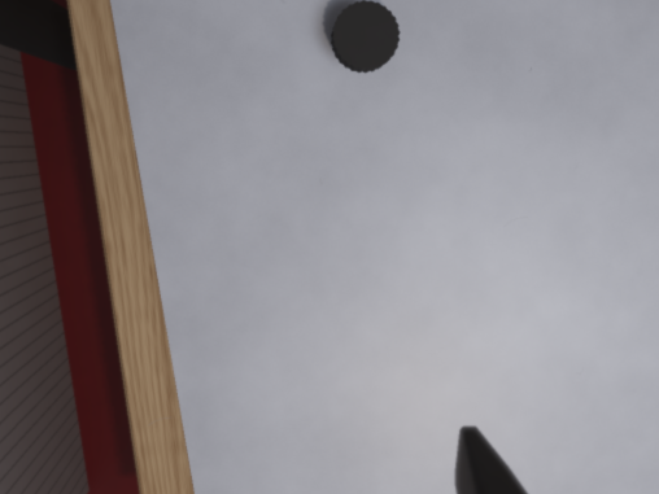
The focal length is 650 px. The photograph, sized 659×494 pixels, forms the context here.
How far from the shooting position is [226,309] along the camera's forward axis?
379 millimetres

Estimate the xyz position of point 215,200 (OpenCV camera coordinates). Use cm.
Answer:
(-6.5, -2.7, 36.9)

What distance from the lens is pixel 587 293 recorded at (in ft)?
1.28

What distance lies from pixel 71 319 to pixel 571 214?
3.524 ft

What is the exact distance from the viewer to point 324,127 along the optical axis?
36.6cm

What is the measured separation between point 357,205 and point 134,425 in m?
0.18

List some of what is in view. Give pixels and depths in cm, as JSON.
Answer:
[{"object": "cap", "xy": [365, 36], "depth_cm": 34.3}]

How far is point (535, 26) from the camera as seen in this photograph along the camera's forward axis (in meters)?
0.36

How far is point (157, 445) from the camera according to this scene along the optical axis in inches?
15.42

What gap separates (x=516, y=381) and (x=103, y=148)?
0.916 feet

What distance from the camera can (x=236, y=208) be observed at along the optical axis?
0.37 meters

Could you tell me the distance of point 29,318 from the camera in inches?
42.97

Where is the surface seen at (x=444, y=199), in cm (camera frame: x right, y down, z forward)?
(6.7, -2.8, 37.7)

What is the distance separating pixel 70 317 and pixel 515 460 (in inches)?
40.50

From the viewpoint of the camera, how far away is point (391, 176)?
373mm
